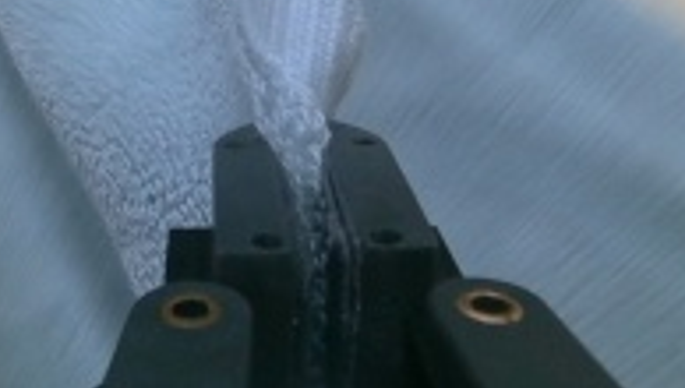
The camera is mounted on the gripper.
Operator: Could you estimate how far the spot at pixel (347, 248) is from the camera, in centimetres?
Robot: Approximately 8.4 centimetres.
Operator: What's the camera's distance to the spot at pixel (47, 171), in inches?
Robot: Approximately 9.5 inches.
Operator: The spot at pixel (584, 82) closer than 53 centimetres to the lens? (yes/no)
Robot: Yes.
